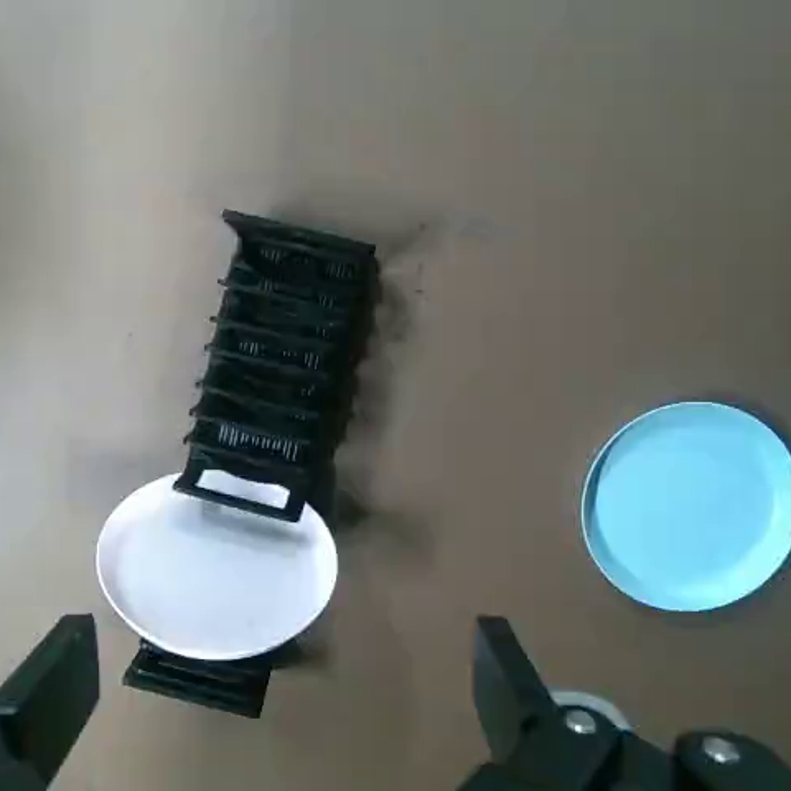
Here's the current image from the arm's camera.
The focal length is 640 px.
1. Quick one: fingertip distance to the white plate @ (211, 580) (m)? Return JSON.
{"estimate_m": 0.357}
